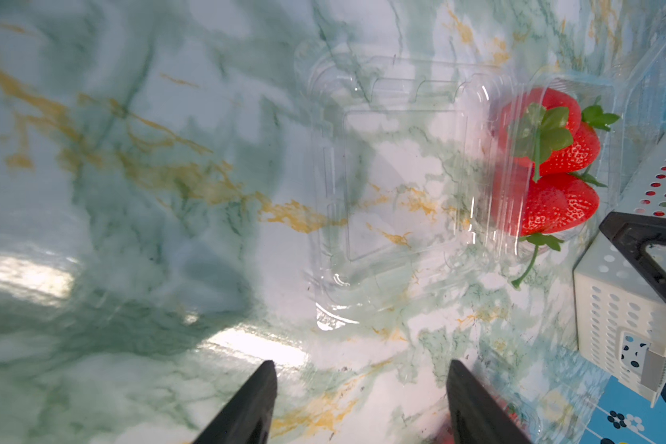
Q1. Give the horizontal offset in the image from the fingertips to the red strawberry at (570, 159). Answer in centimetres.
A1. 12.5cm to the right

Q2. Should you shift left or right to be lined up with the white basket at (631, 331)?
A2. right

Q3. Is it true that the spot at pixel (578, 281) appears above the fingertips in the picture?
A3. yes

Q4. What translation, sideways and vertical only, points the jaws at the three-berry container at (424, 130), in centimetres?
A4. 3.5cm to the right; 6.7cm up

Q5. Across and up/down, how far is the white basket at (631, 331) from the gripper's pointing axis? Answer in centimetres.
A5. 29.3cm to the right; 13.7cm down

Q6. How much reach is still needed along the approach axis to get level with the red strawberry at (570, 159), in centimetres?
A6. 9.3cm

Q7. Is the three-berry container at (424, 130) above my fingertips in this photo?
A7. yes

